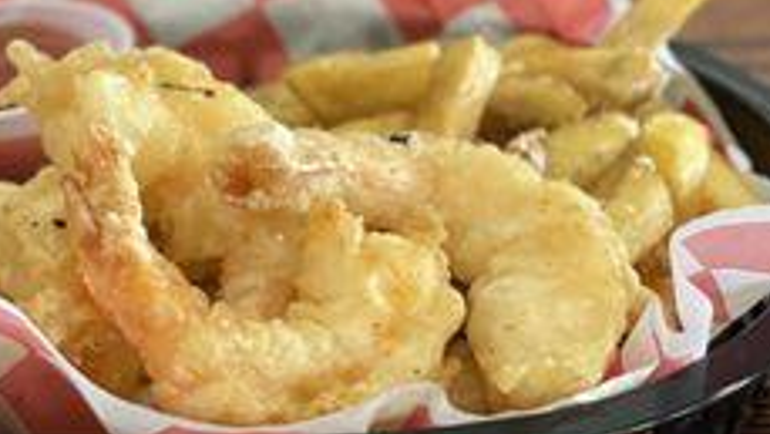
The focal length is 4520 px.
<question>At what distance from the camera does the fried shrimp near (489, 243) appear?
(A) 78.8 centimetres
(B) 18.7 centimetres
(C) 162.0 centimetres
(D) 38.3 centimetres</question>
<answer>(A) 78.8 centimetres</answer>
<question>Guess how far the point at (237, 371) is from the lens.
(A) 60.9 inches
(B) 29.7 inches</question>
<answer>(B) 29.7 inches</answer>
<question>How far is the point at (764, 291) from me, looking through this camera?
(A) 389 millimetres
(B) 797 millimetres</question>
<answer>(B) 797 millimetres</answer>
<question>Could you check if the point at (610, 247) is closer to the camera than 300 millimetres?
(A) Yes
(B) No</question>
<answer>(B) No</answer>
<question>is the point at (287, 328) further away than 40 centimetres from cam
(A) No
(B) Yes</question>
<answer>(B) Yes</answer>
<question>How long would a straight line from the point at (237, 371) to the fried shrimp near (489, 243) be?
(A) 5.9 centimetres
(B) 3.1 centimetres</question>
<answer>(A) 5.9 centimetres</answer>
